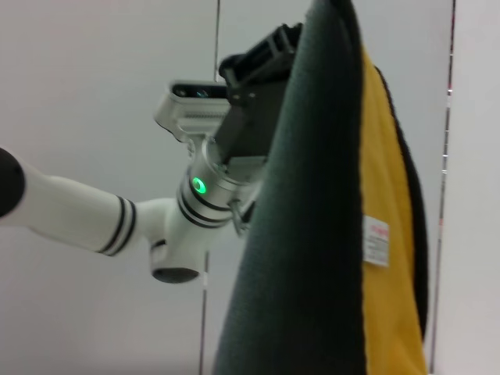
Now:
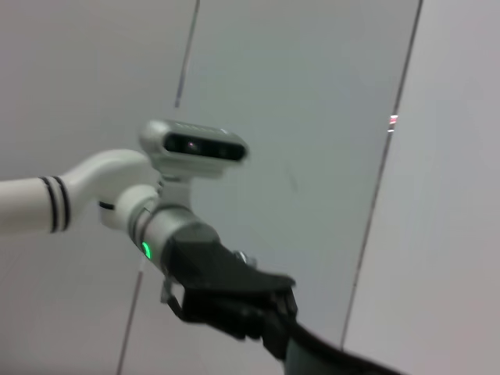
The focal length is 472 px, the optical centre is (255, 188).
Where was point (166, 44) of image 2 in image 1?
[187, 0]
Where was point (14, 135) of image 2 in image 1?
[51, 124]
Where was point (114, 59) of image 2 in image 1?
[137, 27]
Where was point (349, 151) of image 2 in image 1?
[403, 78]
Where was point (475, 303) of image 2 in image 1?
out of view
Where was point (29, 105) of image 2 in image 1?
[60, 90]
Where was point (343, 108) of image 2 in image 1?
[387, 32]
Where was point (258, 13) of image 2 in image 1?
out of view
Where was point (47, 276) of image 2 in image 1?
[111, 264]
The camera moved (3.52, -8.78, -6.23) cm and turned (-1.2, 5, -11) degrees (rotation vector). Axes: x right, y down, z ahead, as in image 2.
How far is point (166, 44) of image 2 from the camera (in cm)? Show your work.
In image 1: (187, 0)
Lens distortion: small
Without the rotation = (187, 0) rotated by (1.2, -5, 11) degrees = (183, -28)
Shift in y = -28 - 44 = -72 px
Pixels from centre = -28 - 188 = -216 px
Depth = (focal length * move down - pixels from centre * move ahead) / shift = (472 * (-8.78) - (-216) * (-6.23)) / (-72) = (-4144.16 - 1345.68) / (-72) = -5489.84 / (-72) = 76.2 cm
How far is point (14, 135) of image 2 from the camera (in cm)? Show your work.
In image 1: (51, 124)
Lens distortion: small
Without the rotation = (51, 124) rotated by (1.2, -5, 11) degrees = (17, 67)
Shift in y = 67 - 135 = -68 px
Pixels from centre = 67 - 188 = -121 px
Depth = (focal length * move down - pixels from centre * move ahead) / shift = (472 * (-8.78) - (-121) * (-6.23)) / (-68) = (-4144.16 - 753.83) / (-68) = -4897.99 / (-68) = 72.0 cm
